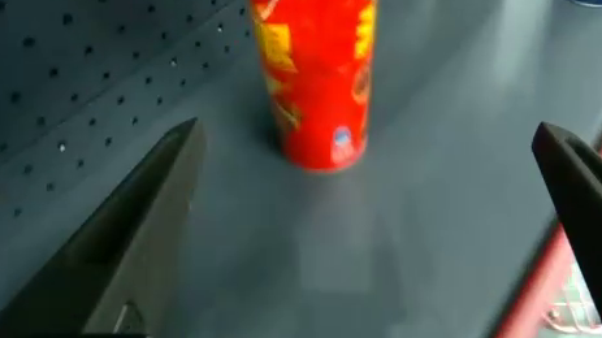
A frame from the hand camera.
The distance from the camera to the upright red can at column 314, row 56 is 8.7 inches.
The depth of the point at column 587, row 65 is 13.3 inches.
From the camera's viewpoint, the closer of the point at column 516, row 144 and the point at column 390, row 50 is the point at column 516, row 144.
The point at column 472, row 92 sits 13.3 inches from the camera.
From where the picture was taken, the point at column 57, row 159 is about 12.5 inches away.
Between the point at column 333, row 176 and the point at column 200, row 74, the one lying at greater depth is the point at column 200, row 74.
